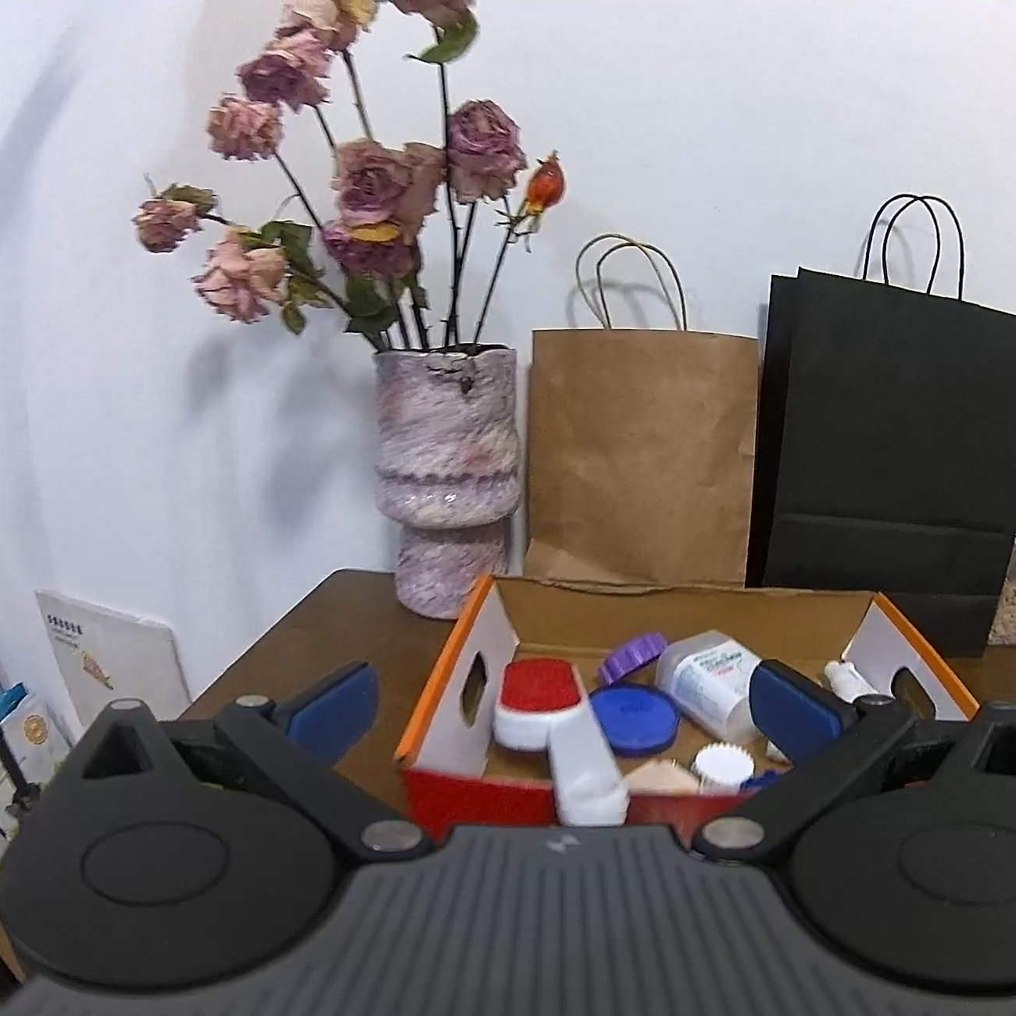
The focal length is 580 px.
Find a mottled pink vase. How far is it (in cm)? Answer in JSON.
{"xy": [448, 463], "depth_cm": 45.6}
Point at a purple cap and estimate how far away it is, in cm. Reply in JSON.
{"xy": [639, 650], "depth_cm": 39.5}
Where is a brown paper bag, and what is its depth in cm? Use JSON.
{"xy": [639, 417], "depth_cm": 49.1}
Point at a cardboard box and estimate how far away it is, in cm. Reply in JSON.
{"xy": [457, 778], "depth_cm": 23.9}
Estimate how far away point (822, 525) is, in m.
0.45
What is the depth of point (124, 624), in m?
0.73
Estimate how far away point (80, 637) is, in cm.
76.1
